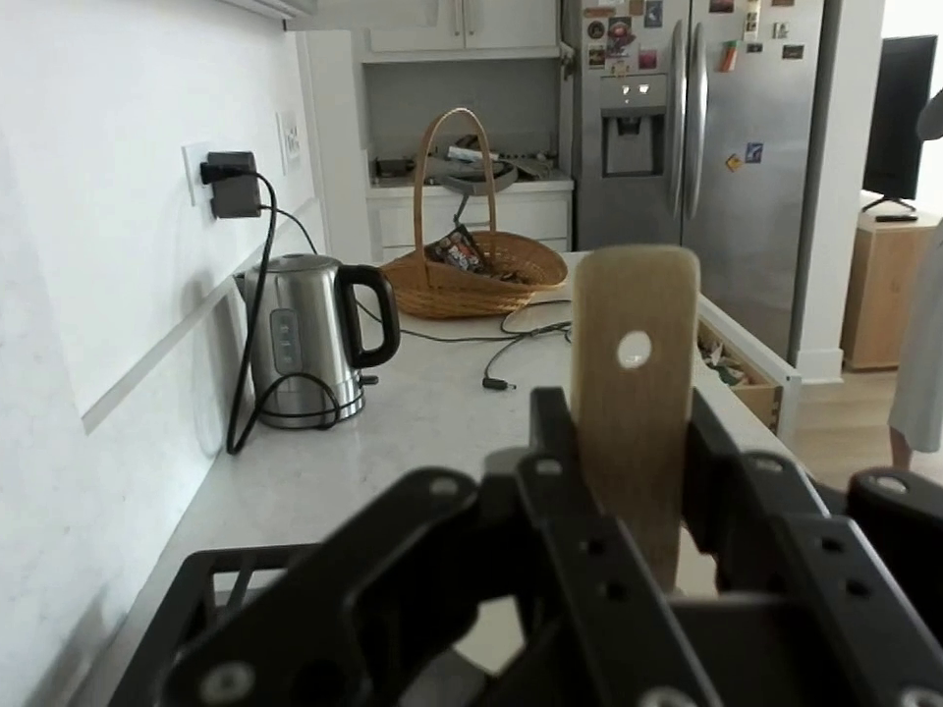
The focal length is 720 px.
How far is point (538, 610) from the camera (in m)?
0.105
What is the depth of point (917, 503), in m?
0.114
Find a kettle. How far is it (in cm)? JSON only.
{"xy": [305, 340], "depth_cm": 83.1}
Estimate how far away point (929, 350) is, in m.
2.007
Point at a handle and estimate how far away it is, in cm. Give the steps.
Location: (634, 394)
Edges: (572, 413), (688, 419)
Apparent size = √((688 - 572)² + (419 - 413)²) = 116 px
Real size ≈ 2.3 cm
Depth = focal length × real size / apparent size = 720 × 2.3 / 116 = 14.3 cm
